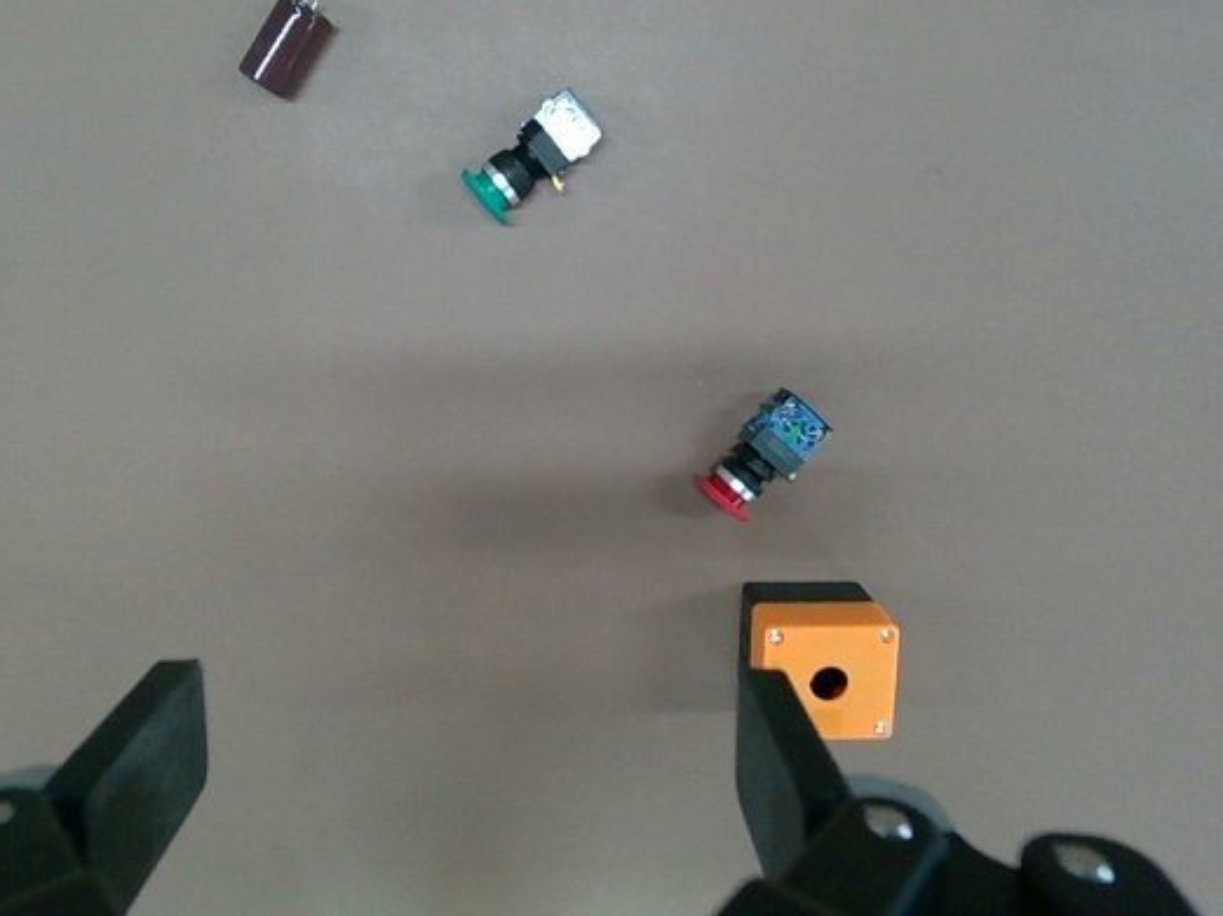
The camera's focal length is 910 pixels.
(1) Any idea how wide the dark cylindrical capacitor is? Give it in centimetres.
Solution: 3.2
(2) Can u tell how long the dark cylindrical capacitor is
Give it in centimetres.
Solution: 5.4
